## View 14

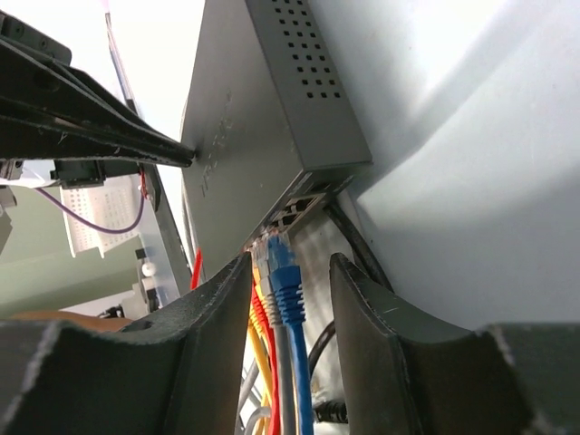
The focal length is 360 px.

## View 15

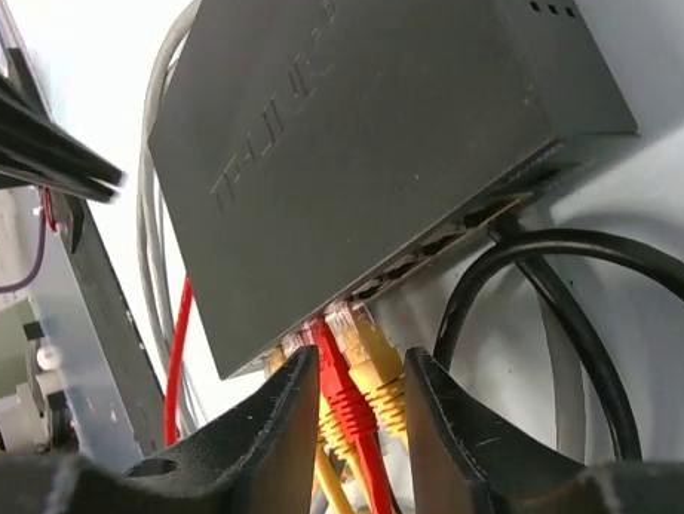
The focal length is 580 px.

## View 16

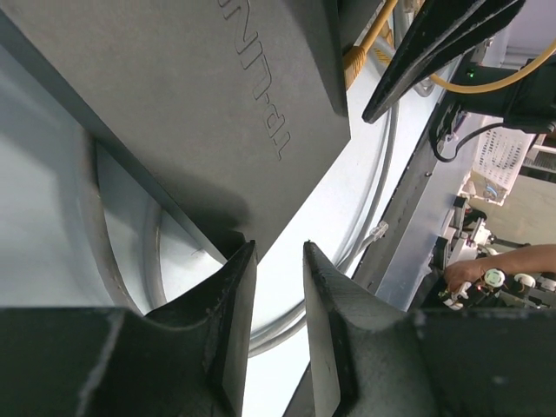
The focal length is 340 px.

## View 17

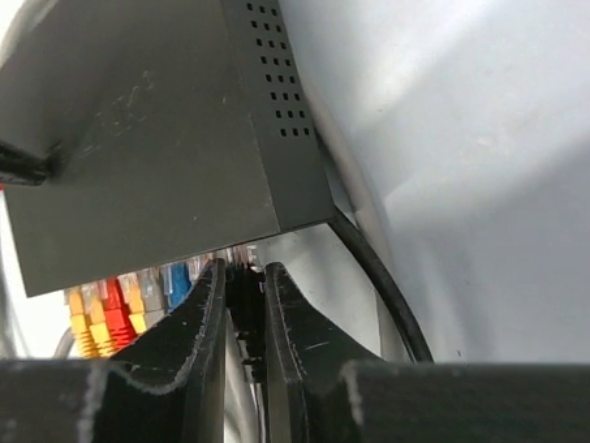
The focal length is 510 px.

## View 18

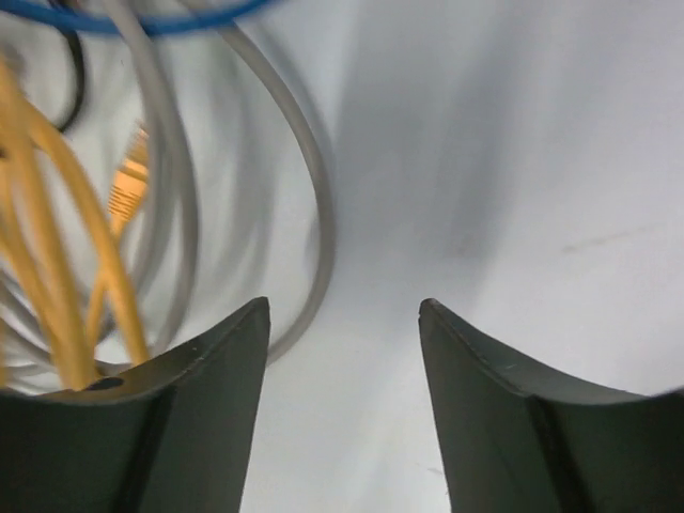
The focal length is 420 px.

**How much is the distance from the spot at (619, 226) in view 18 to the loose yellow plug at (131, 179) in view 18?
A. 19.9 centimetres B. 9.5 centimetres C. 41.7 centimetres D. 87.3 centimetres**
A.

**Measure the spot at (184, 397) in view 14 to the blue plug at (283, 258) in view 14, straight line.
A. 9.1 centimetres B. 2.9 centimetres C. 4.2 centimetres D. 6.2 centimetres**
A.

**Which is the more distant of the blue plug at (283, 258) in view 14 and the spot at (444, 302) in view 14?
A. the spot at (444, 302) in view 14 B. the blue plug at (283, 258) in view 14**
B.

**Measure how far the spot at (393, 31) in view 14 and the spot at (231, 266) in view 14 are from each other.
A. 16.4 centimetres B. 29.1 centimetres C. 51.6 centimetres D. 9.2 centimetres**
D.

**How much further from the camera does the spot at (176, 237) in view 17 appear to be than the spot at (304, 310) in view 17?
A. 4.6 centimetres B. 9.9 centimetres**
A.

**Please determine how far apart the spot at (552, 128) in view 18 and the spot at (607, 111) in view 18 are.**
1.7 centimetres

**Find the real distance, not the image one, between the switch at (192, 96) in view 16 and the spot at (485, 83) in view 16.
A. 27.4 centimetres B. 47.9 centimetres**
B.

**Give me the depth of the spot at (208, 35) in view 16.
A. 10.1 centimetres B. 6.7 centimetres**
A.

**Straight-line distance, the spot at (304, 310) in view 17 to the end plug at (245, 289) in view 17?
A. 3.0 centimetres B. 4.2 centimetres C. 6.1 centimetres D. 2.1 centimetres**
B.

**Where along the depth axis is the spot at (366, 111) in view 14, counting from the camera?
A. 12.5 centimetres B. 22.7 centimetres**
A.

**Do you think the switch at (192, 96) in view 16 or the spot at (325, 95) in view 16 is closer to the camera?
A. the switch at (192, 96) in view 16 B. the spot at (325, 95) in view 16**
A.

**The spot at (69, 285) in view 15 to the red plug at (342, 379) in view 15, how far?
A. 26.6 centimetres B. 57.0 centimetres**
B.

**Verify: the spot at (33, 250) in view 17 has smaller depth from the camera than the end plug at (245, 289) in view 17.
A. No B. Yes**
A.

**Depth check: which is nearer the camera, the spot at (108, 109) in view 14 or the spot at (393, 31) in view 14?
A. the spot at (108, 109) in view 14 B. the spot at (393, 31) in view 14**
B.

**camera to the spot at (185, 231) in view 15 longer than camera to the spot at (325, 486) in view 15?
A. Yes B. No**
A.

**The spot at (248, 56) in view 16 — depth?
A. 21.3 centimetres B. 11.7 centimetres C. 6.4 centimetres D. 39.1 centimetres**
B.

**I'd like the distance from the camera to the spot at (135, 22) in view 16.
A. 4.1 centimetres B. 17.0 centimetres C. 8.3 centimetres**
C.

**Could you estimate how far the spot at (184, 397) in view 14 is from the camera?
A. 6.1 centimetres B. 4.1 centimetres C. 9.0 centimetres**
A.

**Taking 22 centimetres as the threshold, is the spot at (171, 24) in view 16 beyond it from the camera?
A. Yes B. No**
B.

